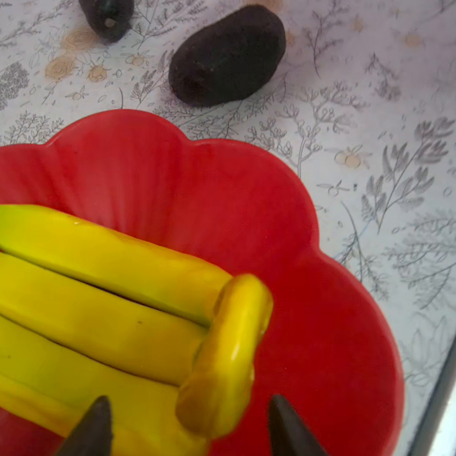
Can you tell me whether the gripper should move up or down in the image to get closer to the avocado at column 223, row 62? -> Up.
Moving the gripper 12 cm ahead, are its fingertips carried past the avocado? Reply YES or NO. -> NO.
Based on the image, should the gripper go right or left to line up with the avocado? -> Right.
